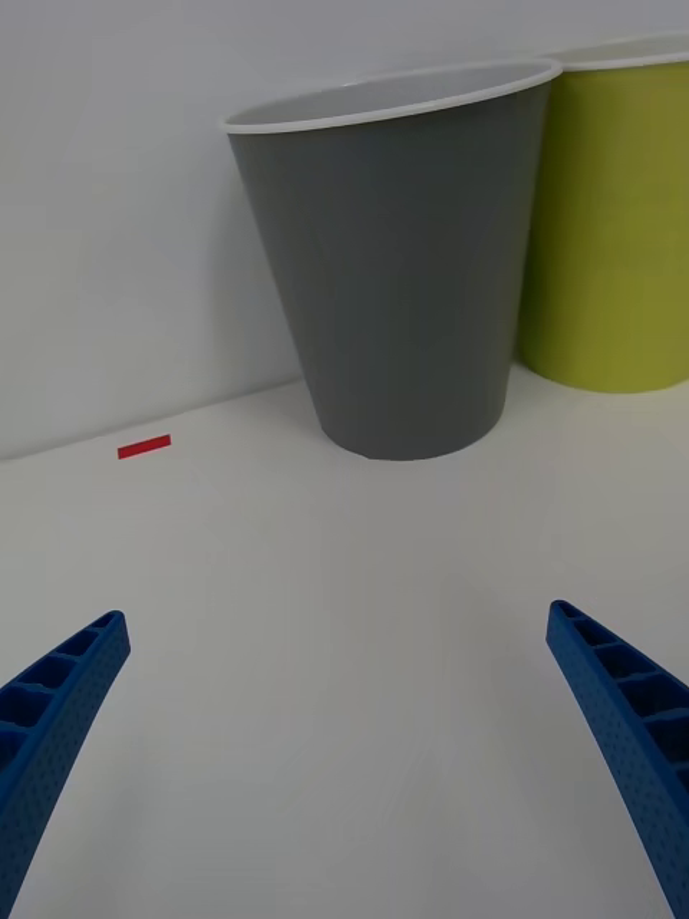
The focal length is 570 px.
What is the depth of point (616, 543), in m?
0.333
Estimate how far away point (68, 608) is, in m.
0.345
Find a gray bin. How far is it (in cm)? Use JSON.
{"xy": [395, 247], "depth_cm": 31.7}
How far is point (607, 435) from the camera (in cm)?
41.8
